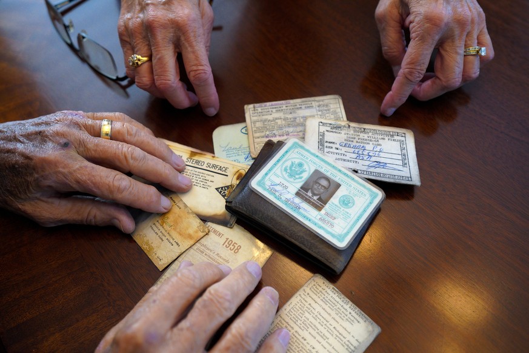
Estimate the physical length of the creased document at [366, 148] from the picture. 9.4 cm
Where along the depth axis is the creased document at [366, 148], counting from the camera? 31.9 cm
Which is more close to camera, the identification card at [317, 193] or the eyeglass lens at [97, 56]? the identification card
